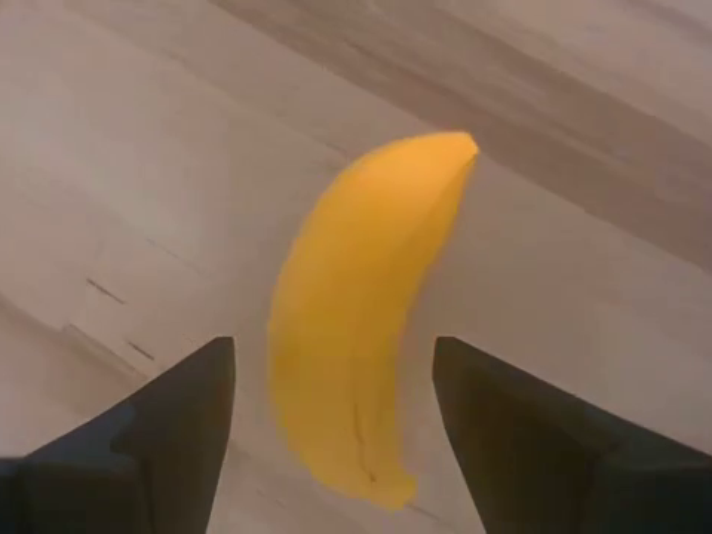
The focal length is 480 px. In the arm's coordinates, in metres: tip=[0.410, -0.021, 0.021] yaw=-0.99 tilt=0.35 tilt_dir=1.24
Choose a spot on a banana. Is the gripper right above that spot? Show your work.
Banana: at (353, 318)
Where the gripper would land: (345, 343)
Offset right in the picture ≈ 0.002 m
Offset up in the picture ≈ 0.006 m
Picture right, in the arm's axes = (cos(yaw), sin(yaw)) = (cos(-0.99), sin(-0.99)) = (0.549, -0.836)
Picture up, in the arm's axes = (-sin(yaw), cos(yaw)) = (0.836, 0.549)
Move = offset right × picture right + offset up × picture up = 0.002 × (0.549, -0.836) + 0.006 × (0.836, 0.549) = (0.006, 0.002) m
New position = tip + move = (0.410, -0.021) + (0.006, 0.002) = (0.416, -0.019) m
Length of the move = √(0.006² + 0.002²) = 0.006 m
Lined up (within 0.02 m)? 0.006 < 0.02, so yes
